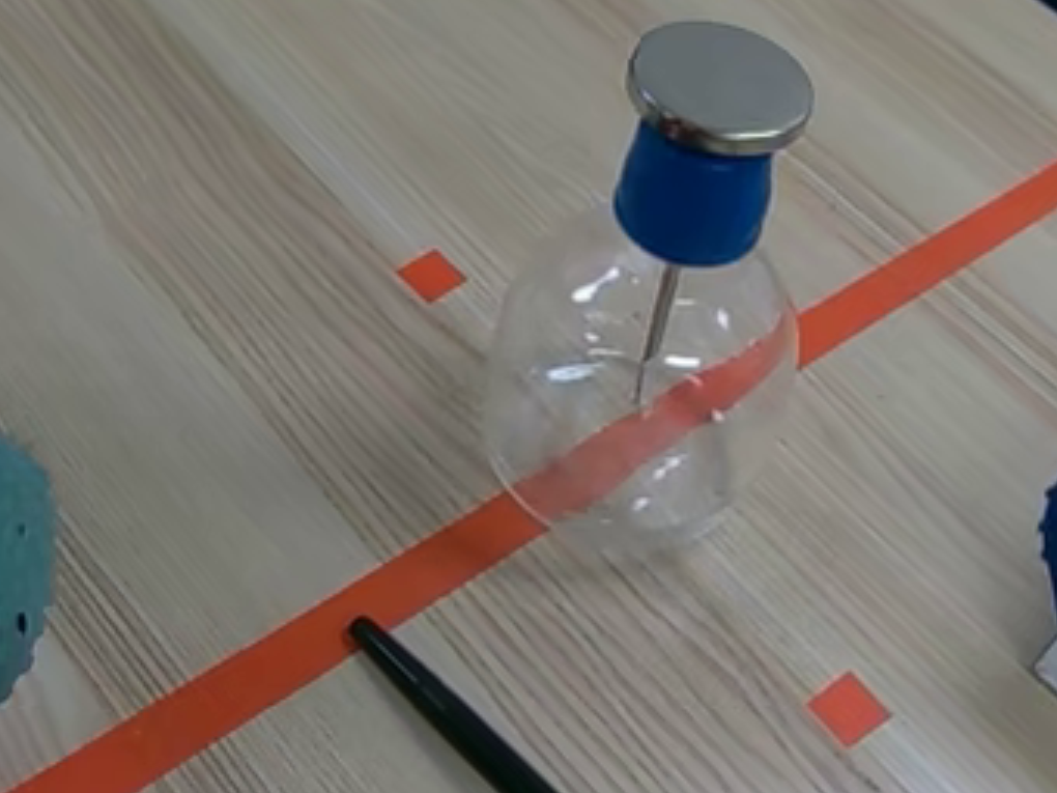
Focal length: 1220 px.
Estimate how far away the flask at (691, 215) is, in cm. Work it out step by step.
Actual span ≈ 16.0 cm
Endpoints: (582, 543), (752, 32)
Apparent span = √((752 - 582)² + (543 - 32)²) = 539 px
Depth = focal length × actual span / apparent span = 1220 × 16.0 / 539 = 36.2 cm
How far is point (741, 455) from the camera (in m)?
0.37
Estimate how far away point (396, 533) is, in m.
0.39
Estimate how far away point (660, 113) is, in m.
0.29
